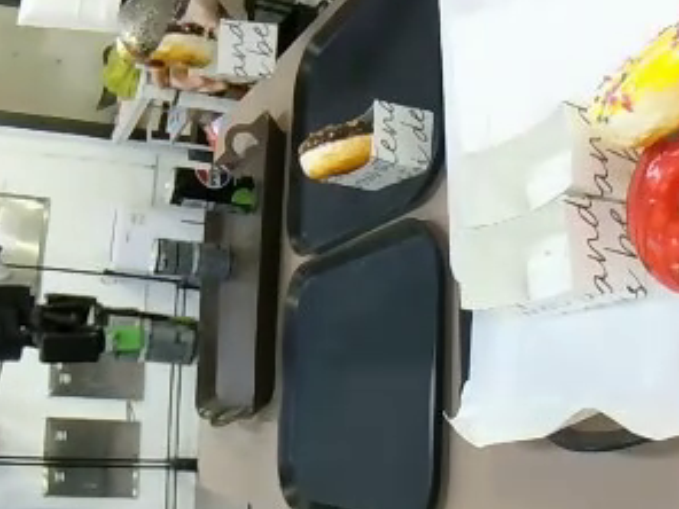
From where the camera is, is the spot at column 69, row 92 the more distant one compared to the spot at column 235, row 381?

Yes.

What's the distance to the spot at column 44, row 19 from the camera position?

About 2.97 metres.

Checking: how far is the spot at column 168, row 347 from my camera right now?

About 0.85 metres.

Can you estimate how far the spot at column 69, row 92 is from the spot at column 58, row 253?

About 0.90 metres.

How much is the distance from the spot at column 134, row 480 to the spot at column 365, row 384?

About 3.70 metres.

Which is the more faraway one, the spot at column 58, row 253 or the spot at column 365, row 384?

The spot at column 58, row 253.

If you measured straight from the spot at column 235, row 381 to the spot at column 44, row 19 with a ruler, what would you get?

About 2.38 metres.

